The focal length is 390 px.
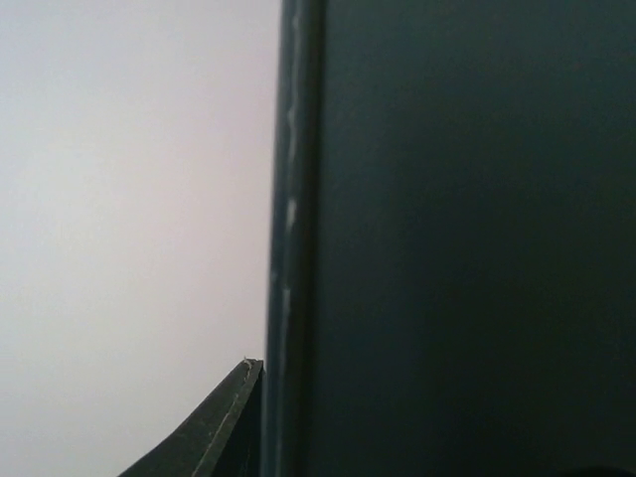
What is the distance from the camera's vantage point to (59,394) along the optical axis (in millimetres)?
310

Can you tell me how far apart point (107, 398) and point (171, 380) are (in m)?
0.051

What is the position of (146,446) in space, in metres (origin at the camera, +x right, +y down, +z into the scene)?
(-0.137, 0.165, 0.312)

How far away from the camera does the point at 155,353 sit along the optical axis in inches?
13.00

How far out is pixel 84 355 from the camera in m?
0.320

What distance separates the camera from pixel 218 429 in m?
0.065

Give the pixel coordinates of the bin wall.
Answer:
[447,238]

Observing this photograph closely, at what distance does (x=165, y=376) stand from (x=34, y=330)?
11.3cm

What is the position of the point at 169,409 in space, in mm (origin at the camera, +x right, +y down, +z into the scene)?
(-122, 139, 321)

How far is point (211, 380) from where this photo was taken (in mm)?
333

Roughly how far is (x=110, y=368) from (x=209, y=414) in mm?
306

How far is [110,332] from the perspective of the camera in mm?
328

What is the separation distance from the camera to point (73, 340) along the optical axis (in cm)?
32.1

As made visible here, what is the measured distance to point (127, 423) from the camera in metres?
0.313
